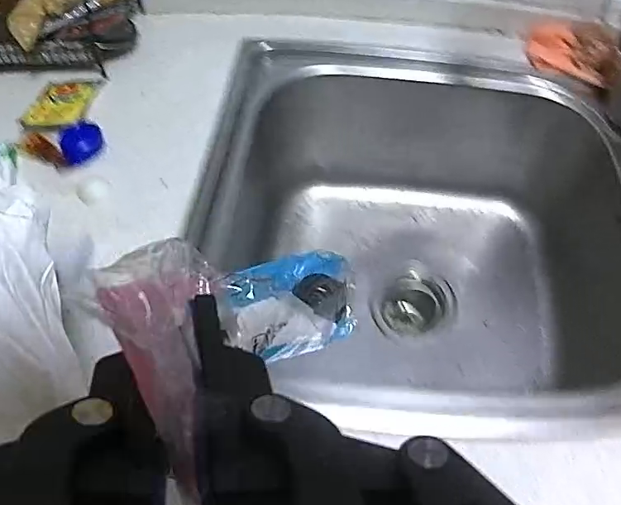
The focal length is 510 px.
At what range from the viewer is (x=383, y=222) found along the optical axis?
0.633m

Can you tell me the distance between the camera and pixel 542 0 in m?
0.518

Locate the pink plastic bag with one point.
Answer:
(150, 326)

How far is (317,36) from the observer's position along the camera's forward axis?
0.541m

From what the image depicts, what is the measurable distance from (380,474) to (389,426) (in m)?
0.253

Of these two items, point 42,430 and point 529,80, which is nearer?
point 42,430

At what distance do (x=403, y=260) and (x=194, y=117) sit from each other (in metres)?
0.302

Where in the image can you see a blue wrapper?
(285,300)

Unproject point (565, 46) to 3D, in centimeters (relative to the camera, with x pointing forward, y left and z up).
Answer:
(51.6, -32.1, 22.3)

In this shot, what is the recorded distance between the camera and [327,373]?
21.05 inches

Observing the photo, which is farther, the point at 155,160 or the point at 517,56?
the point at 517,56

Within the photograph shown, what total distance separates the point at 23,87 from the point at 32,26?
92 millimetres

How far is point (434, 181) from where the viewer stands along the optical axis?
63.1cm

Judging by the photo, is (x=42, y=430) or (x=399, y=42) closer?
(x=42, y=430)

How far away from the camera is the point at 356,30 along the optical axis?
55.1 cm

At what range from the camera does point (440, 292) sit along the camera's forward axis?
23.26 inches

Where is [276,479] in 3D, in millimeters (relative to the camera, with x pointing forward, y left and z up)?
(73, 3, -35)

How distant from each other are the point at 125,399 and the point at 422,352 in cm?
50.4

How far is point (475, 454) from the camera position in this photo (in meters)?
0.303
